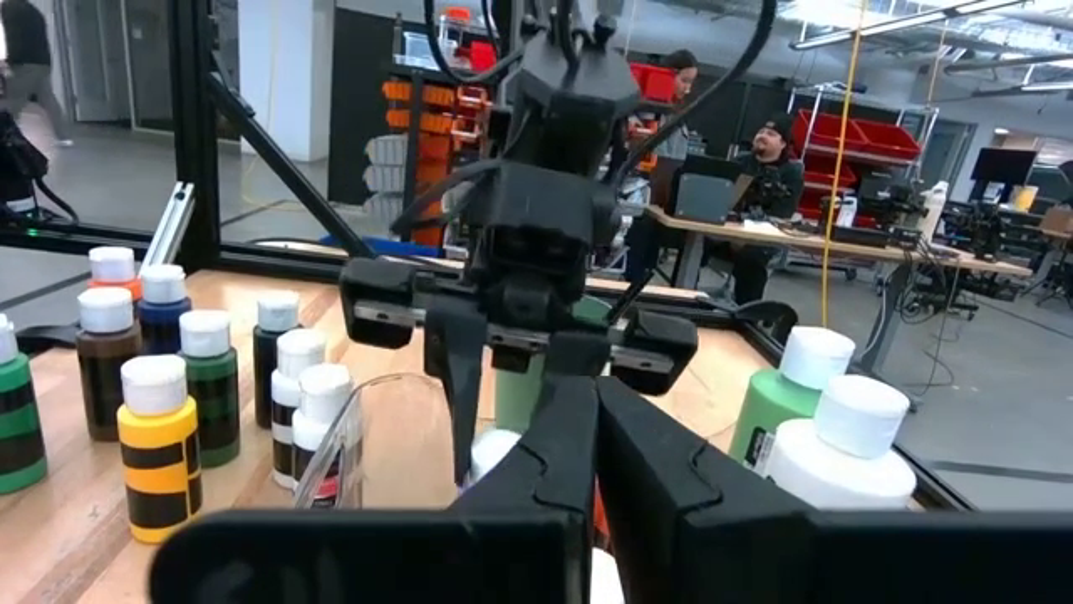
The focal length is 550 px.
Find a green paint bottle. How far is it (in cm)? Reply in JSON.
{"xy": [210, 354], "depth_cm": 33.0}
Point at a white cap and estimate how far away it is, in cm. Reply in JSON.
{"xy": [862, 408], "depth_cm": 19.9}
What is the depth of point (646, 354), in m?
0.290
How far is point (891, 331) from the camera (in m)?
2.757
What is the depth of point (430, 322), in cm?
27.0
